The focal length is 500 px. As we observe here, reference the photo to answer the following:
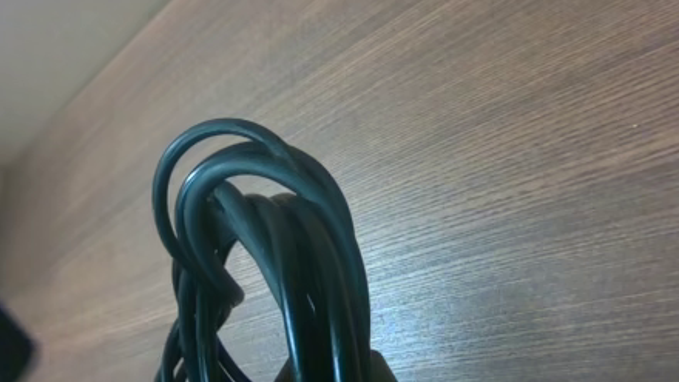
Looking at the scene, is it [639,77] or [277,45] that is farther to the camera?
[277,45]

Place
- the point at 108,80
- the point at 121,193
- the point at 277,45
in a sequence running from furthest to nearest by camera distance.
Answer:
the point at 108,80 > the point at 121,193 > the point at 277,45

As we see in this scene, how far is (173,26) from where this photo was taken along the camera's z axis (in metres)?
0.564

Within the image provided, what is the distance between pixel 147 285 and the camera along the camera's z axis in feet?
1.492

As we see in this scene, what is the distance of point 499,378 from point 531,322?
0.030m

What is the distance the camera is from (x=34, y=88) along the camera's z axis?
722 millimetres

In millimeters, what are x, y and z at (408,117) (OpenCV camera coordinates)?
(41, -44, 300)

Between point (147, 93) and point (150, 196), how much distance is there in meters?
0.140

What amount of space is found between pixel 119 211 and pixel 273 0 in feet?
0.904

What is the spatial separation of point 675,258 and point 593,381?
0.058 metres

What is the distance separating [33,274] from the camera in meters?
0.663

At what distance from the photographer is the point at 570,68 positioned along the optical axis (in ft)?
0.790

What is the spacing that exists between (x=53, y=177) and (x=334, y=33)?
1.756ft

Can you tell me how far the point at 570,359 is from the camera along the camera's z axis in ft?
0.683

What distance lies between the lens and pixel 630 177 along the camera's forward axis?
0.210 meters

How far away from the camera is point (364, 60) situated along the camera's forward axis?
33.9cm

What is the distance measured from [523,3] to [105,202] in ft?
1.578

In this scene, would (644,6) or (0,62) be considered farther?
(0,62)

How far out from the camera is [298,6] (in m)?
0.408

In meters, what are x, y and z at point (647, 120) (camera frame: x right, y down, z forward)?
(0.131, -0.030, 0.212)

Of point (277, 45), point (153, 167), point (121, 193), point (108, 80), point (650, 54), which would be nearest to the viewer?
point (650, 54)

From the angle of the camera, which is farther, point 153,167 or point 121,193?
point 121,193

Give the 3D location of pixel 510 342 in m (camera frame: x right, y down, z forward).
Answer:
(0.077, 0.069, 0.226)
